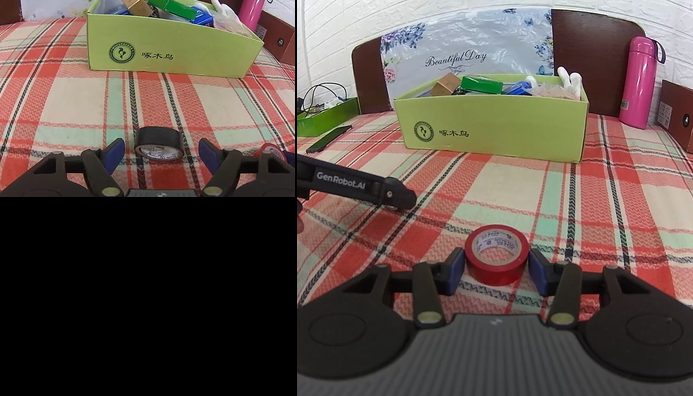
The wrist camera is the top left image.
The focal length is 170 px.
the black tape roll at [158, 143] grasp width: 4.3 centimetres.
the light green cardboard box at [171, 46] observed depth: 23.1 centimetres.
